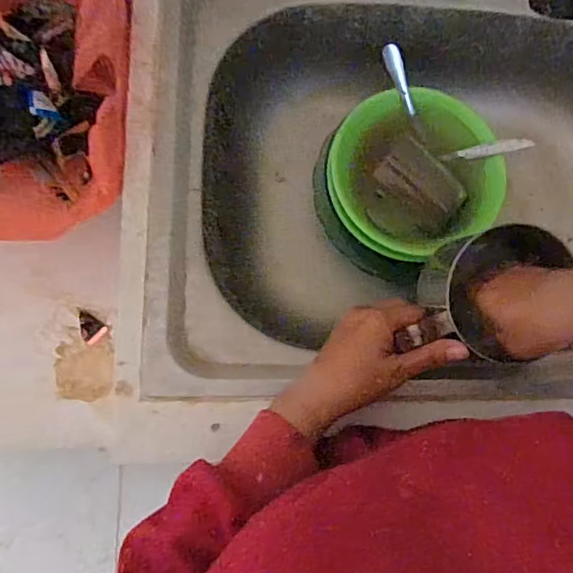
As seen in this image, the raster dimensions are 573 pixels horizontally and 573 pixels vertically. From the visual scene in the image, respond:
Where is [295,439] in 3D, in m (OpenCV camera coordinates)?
(0.009, 0.104, 0.357)

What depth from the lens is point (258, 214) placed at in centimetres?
58.3

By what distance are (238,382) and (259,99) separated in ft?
0.922

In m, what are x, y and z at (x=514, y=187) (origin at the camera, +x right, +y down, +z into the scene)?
(0.277, -0.119, 0.610)

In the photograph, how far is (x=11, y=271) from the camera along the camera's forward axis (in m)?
0.652

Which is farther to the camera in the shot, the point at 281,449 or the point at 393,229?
the point at 393,229

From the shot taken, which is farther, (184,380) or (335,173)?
(335,173)

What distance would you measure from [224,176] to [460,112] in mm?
242

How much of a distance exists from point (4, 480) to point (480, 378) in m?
1.232

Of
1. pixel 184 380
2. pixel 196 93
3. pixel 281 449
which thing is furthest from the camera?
pixel 196 93

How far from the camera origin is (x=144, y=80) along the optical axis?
0.495m

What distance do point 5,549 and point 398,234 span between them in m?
1.252

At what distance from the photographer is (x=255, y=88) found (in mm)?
541

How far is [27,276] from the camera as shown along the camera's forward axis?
664mm

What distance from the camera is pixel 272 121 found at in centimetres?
57.1

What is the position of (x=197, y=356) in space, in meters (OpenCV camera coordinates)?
(-0.069, 0.059, 0.456)

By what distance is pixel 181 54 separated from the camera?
0.499 metres

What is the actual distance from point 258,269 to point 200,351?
0.152 m

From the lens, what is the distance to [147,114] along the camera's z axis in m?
0.488

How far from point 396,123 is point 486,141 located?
9.2 cm

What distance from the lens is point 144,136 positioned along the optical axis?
48.4 cm

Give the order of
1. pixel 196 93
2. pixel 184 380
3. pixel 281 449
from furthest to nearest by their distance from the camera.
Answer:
pixel 196 93, pixel 184 380, pixel 281 449

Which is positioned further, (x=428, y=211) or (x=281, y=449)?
(x=428, y=211)
